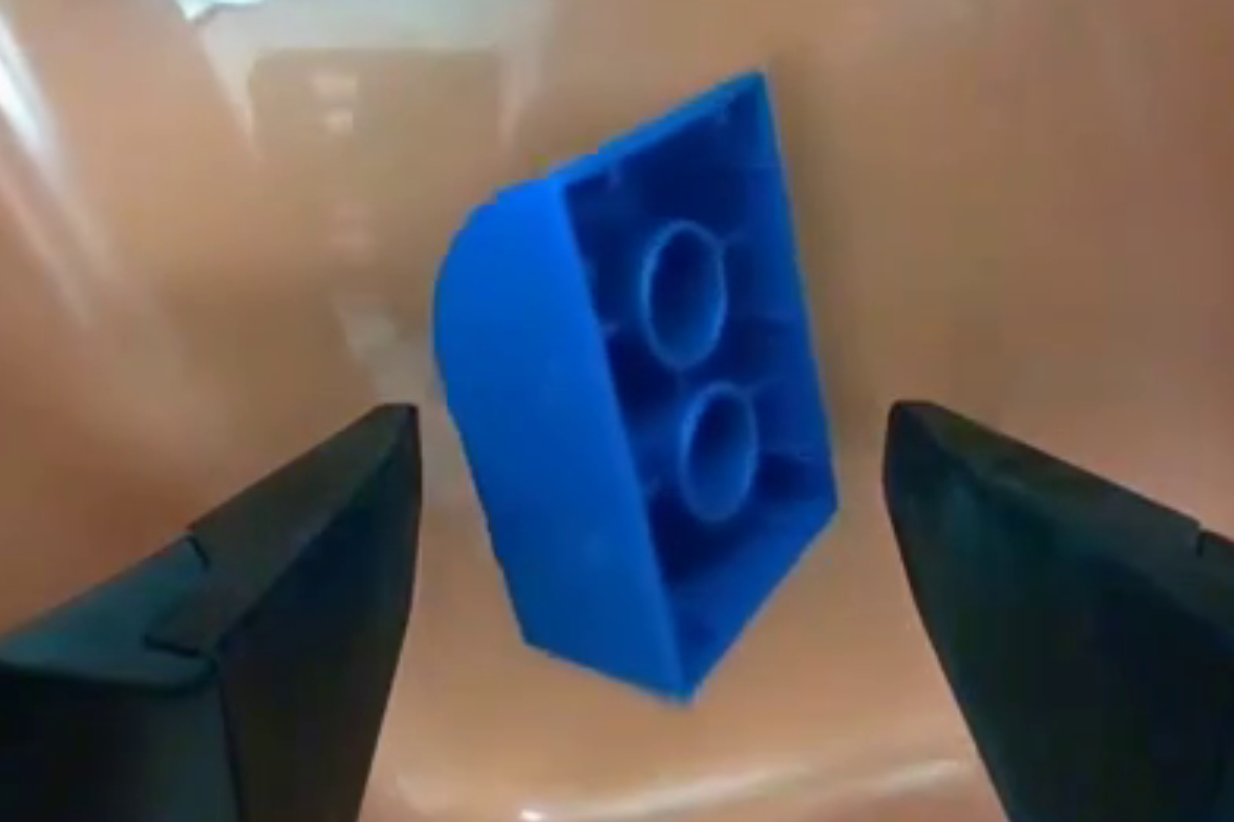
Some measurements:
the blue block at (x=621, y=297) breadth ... 4 centimeters
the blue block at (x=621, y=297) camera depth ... 9 centimeters
